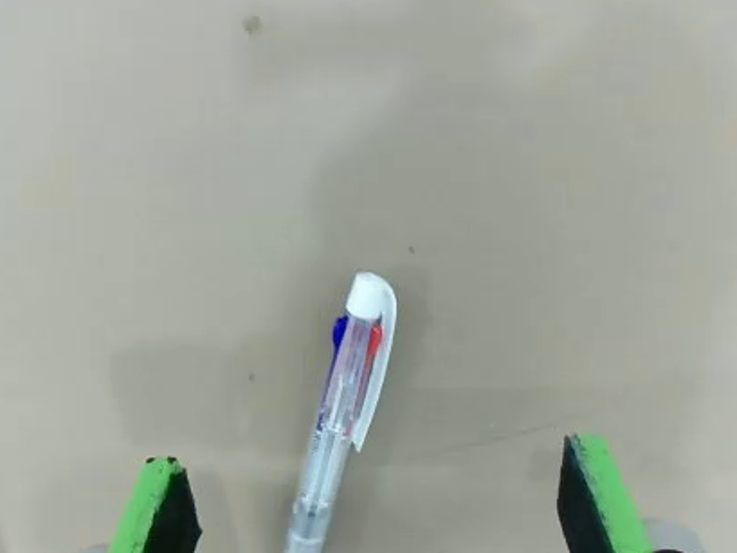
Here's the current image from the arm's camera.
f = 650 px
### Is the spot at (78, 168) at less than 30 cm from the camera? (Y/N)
Y.

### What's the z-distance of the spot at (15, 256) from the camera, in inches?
6.0 in.

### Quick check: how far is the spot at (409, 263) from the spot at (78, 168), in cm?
8.1 cm.

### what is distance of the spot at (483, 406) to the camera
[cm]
16.0 cm.

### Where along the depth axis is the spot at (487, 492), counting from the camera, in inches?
6.7 in.

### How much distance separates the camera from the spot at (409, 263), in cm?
14.8 cm.

